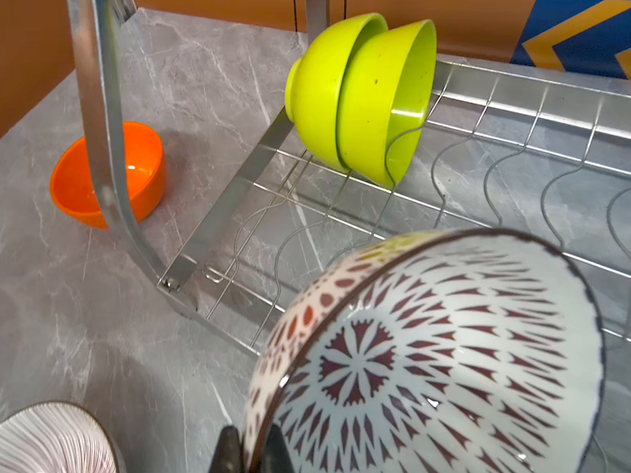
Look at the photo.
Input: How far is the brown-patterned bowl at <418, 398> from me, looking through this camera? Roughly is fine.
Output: 146 mm
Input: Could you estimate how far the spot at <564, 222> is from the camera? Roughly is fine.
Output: 337 mm
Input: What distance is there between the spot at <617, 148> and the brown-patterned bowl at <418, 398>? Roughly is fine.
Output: 348 mm
